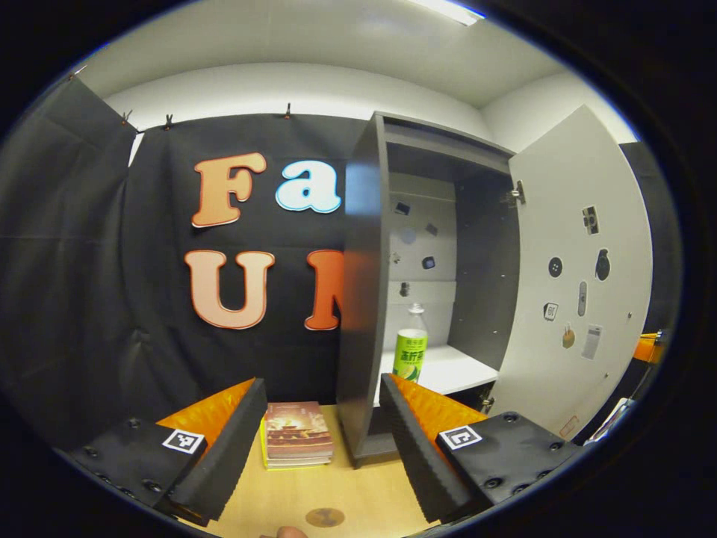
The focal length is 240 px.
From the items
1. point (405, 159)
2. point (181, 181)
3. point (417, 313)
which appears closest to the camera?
point (417, 313)

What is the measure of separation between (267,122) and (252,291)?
814 millimetres

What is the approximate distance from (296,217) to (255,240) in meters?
0.171

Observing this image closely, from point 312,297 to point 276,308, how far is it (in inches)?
5.27

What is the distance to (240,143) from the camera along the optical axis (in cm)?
76.1

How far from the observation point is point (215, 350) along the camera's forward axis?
740mm

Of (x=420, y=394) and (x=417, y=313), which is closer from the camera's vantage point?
(x=420, y=394)

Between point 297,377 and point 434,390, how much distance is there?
55.7 centimetres

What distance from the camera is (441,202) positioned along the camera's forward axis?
76.5 centimetres

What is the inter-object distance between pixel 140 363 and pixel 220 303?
45.3 centimetres

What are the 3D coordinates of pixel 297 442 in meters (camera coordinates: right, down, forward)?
(-0.131, 0.509, 0.446)

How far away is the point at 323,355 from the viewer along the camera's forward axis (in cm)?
81.9

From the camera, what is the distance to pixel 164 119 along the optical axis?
60.7 centimetres

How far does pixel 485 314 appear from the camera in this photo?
0.609 metres

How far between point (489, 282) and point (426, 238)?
25.6 centimetres

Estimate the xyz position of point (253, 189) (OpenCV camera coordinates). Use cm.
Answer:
(-37.3, -33.6, 76.8)

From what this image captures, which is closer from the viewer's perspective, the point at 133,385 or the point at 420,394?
the point at 420,394

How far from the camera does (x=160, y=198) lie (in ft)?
2.148

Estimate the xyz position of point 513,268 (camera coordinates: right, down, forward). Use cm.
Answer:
(40.1, -0.3, 52.1)

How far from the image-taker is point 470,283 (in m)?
0.691

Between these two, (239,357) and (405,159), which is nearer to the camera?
(405,159)

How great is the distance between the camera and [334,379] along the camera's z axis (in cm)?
82.7

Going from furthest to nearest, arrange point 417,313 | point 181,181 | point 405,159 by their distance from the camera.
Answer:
point 181,181
point 405,159
point 417,313
